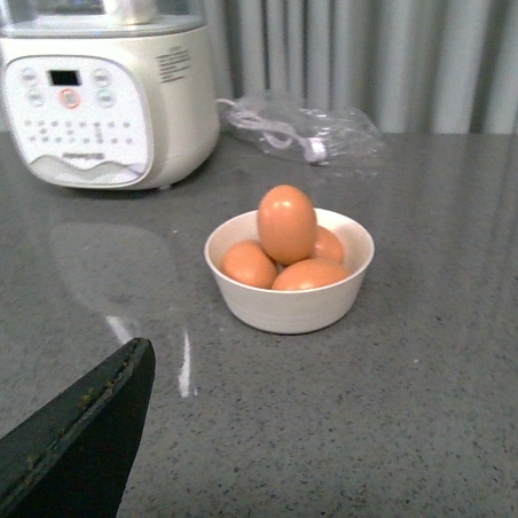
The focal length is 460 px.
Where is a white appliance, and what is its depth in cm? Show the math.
Location: (108, 83)
Edges: (2, 87), (210, 59)
Size in the image = √((210 - 2)² + (87 - 59)²) = 210 px
Actual size ≈ 21.3 cm
Distance from the camera = focal length · actual size / size in the image = 460 · 21.3 / 210 = 46.7 cm
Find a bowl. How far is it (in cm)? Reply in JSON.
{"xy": [284, 312], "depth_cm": 29.0}
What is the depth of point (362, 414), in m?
0.26
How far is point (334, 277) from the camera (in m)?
0.30
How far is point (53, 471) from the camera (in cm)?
6.5
